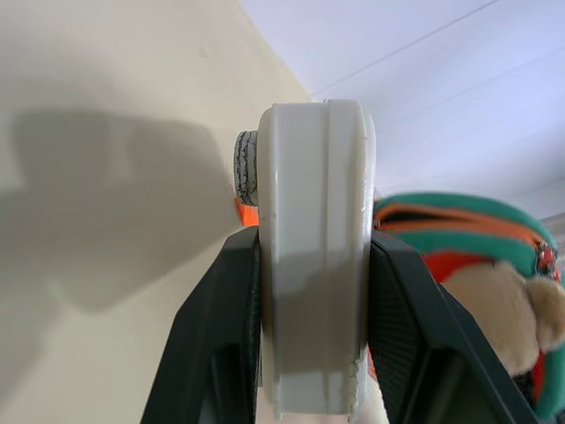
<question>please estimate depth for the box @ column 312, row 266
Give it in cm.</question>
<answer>The camera sees the box @ column 312, row 266 at a depth of 7.9 cm.</answer>
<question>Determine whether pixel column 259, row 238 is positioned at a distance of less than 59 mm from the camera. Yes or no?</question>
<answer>no</answer>
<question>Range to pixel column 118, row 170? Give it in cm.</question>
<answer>Pixel column 118, row 170 sits 16.2 cm from the camera.</answer>
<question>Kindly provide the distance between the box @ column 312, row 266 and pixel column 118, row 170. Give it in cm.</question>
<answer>Straight-line distance, the box @ column 312, row 266 to pixel column 118, row 170: 12.2 cm.</answer>
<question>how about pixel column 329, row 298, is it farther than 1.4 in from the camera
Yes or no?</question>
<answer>yes</answer>
